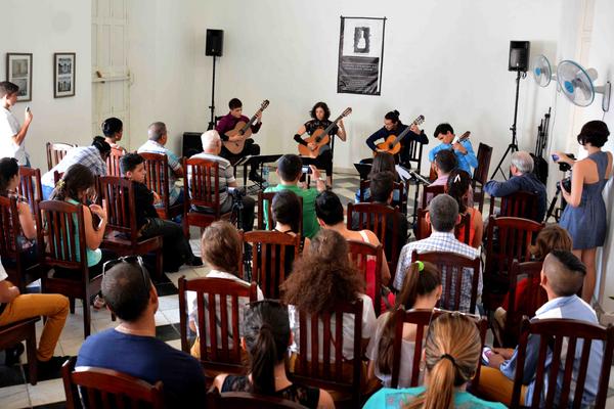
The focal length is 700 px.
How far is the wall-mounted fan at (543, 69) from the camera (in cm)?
777.1
